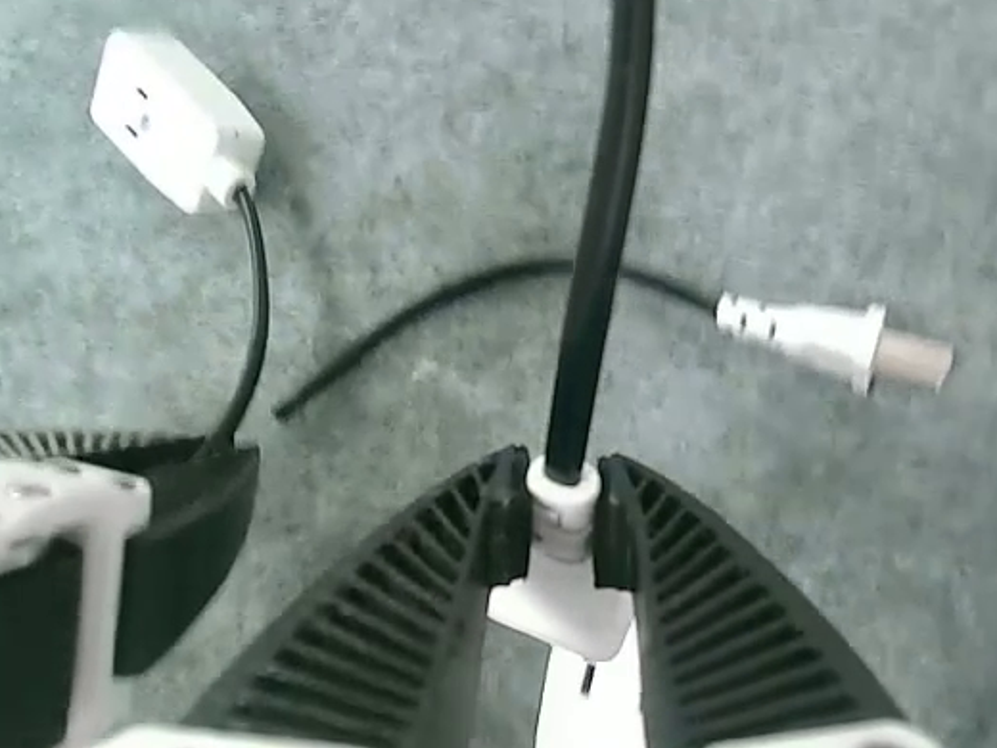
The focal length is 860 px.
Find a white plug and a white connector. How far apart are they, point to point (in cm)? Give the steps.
White plug: pixel (163, 108), depth: about 23.1 cm
White connector: pixel (836, 340), depth: about 19.3 cm
Gap across the image: about 18.1 cm
Depth gap = 23.1 - 19.3 = 3.8 cm
Straight-line distance = sqrt(gap across the image^2 + depth gap^2) = sqrt(18.1^2 + 3.8^2) = 18.5 cm
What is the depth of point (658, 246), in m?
0.23
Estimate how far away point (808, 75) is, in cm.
24.3
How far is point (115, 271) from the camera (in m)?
0.25
